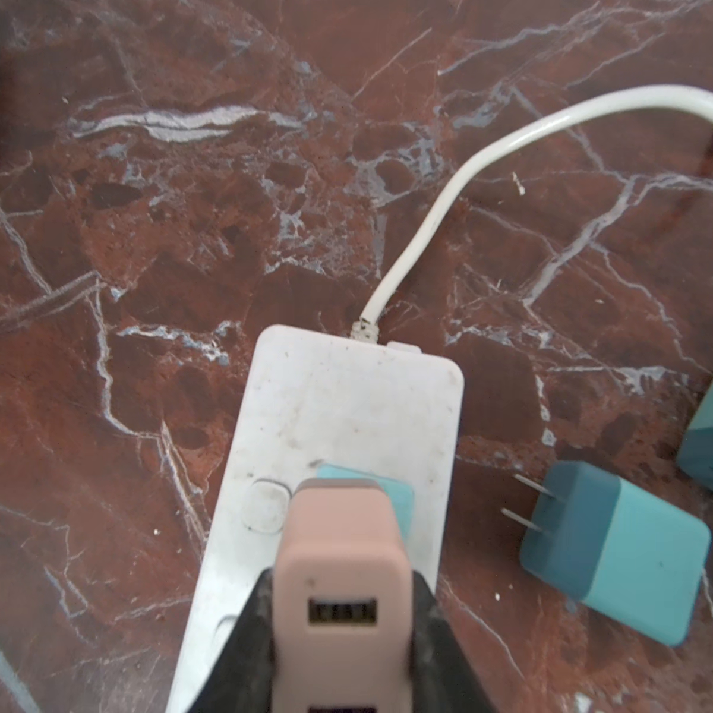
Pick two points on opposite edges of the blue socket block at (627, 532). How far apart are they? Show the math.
Real size ≈ 4.1 cm
Edge pixels: (590, 607), (647, 492)
Size in pixels = √((647 − 590)² + (607 − 492)²) = 128 px
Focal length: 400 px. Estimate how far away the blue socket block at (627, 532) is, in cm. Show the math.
Depth = focal length × real size / size in pixels = 400 × 4.1 / 128 = 12.8 cm
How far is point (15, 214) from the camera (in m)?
0.209
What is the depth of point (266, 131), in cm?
21.1
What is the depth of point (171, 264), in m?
0.197
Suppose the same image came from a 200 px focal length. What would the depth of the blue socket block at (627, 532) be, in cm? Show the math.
Depth = focal length × real size / size in pixels = 200 × 4.1 / 128 = 6.4 cm
